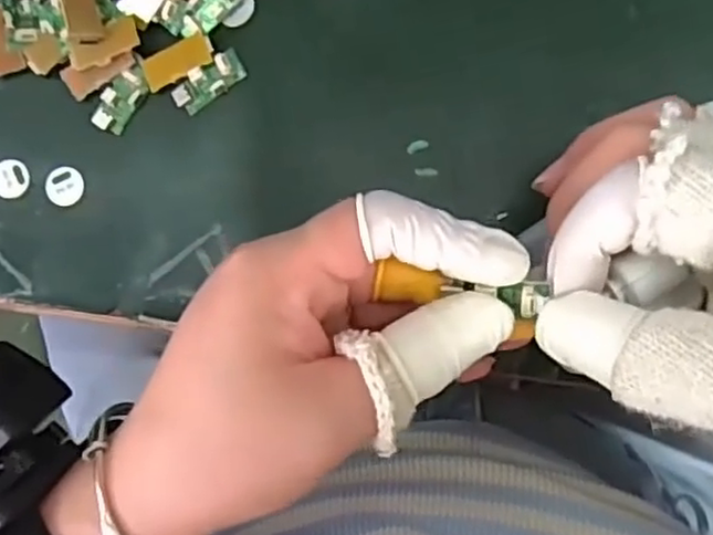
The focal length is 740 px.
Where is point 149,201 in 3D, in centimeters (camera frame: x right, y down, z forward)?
(-8.9, -2.8, 31.7)

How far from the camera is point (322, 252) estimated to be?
8.09 inches

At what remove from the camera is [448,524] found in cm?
28.7

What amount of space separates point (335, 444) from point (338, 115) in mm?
157

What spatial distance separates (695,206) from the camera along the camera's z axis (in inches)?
7.70

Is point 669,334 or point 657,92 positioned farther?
point 657,92

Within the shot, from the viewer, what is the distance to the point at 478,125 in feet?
1.02

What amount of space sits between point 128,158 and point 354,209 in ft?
0.49

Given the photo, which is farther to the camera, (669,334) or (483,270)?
(483,270)

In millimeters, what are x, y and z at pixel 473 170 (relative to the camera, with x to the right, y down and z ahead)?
(49, -40, 310)

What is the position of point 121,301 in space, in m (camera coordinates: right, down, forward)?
(-0.101, 0.014, 0.316)

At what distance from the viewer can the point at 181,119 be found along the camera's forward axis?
1.044ft

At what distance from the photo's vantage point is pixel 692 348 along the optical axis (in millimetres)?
190

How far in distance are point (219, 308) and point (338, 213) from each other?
43mm

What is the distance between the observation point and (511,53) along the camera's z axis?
0.32 meters

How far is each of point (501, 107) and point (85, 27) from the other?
0.18m

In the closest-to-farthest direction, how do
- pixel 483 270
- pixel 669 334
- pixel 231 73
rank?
pixel 669 334
pixel 483 270
pixel 231 73

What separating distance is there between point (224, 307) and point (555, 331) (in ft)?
0.31

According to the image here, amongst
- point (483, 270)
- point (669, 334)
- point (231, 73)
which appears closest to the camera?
point (669, 334)

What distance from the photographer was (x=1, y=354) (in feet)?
0.71

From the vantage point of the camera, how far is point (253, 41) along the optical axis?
313 mm

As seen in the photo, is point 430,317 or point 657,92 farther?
point 657,92
